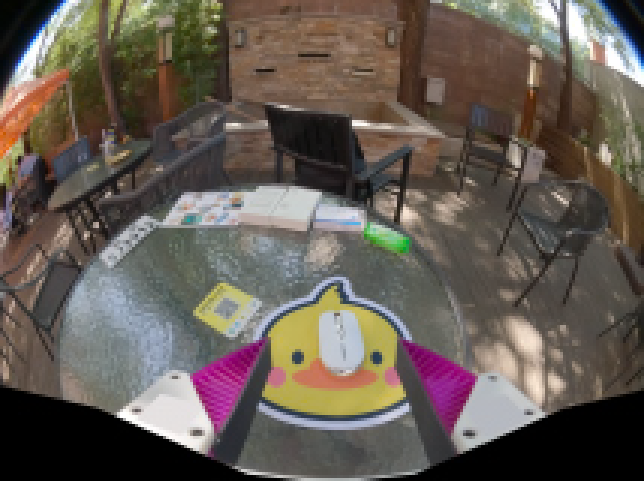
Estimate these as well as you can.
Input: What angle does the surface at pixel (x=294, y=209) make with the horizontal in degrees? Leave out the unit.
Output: 2
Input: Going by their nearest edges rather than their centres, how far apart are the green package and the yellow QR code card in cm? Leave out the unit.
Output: 23.6
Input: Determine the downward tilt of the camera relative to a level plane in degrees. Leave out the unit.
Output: 39
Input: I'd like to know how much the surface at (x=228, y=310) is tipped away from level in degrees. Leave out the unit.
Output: 0
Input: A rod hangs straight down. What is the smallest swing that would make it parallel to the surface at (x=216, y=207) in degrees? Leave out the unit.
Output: 89
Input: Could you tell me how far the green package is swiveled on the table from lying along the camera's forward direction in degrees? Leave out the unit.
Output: 66
